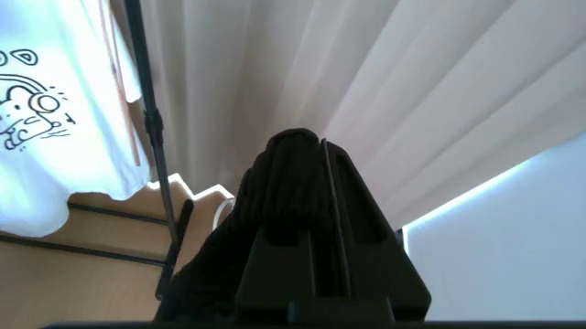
1. Point (449,22) is less than 300 mm from camera, true? (Y/N)
N
2. Would point (391,48) be farther from the viewpoint than point (456,210)? (Y/N)
N
3. Straight-line distance, point (526,84) to point (121,39)?
892 mm
4. For this image, determine the depth of point (337,79).
742 mm
5. Report the depth value at point (526,84).
690 mm
